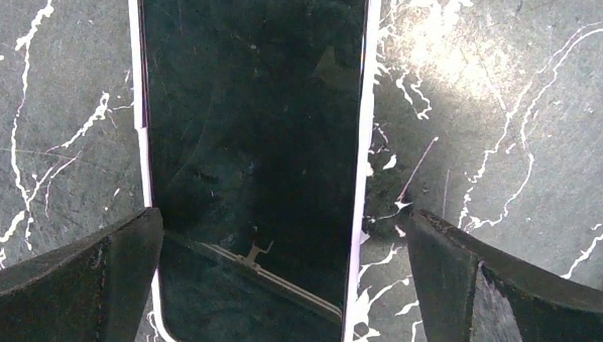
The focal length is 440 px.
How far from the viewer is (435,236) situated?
11.9 centimetres

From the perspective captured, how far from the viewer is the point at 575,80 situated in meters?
0.138

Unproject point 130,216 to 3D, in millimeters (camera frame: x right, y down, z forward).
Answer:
(-51, 14, 132)

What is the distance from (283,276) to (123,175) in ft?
0.229

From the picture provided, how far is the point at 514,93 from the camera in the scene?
0.462 ft

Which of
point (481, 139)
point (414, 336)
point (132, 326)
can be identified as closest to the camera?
point (132, 326)

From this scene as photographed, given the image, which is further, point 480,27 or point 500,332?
point 480,27

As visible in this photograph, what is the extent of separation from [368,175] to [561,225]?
71 mm

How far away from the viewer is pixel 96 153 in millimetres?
160

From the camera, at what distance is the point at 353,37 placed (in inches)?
5.06

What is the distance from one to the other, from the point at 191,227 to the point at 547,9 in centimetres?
13.5

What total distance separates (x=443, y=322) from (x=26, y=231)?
15.8cm

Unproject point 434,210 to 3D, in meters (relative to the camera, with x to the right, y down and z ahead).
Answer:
(0.047, 0.014, 0.156)

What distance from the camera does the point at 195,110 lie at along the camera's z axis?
0.140 meters

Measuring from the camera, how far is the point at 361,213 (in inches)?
5.74

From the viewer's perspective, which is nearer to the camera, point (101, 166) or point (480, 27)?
point (480, 27)

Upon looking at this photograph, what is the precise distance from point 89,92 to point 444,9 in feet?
0.401

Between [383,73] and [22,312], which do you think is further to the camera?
[383,73]

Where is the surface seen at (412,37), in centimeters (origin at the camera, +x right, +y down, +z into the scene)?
(3.6, -4.2, 13.8)

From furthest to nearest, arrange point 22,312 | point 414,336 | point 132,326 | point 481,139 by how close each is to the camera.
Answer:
point 414,336 → point 481,139 → point 132,326 → point 22,312

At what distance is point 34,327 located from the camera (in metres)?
0.080

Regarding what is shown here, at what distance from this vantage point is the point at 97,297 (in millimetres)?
103
